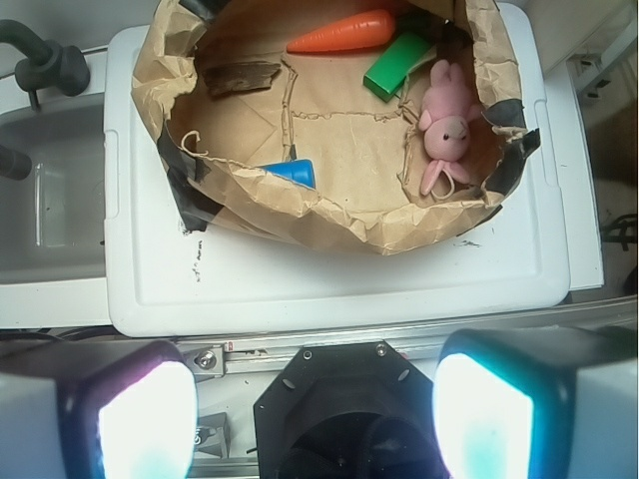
Question: To grasp the wood chip, what opening width is needed? Use cm. Digits only.
Answer: 2.7

